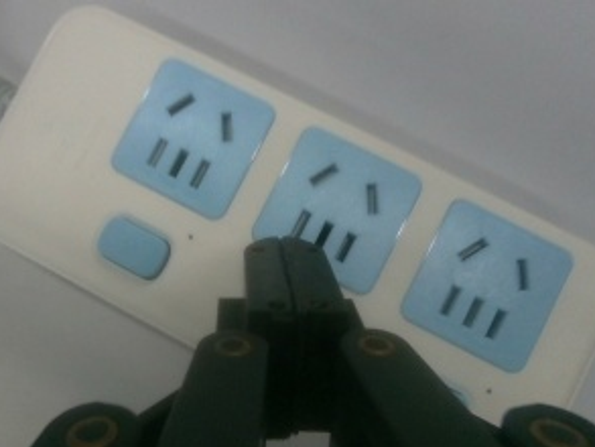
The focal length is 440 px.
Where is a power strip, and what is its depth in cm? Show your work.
Pixel: (157, 163)
Opposite edges: (10, 109), (576, 383)
Size in pixels = √((576 − 10)² + (383 − 109)²) = 629 px
True size ≈ 16.2 cm
Depth = focal length × true size ÷ size in pixels = 440 × 16.2 ÷ 629 = 11.3 cm
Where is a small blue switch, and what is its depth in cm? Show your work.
Pixel: (133, 246)
Opposite edges: (104, 230), (165, 264)
Size in pixels = √((165 − 104)² + (264 − 230)²) = 70 px
True size ≈ 1.8 cm
Depth = focal length × true size ÷ size in pixels = 440 × 1.8 ÷ 70 = 11.3 cm
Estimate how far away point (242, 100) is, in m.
0.116
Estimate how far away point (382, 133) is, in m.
0.144
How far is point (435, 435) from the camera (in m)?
0.053
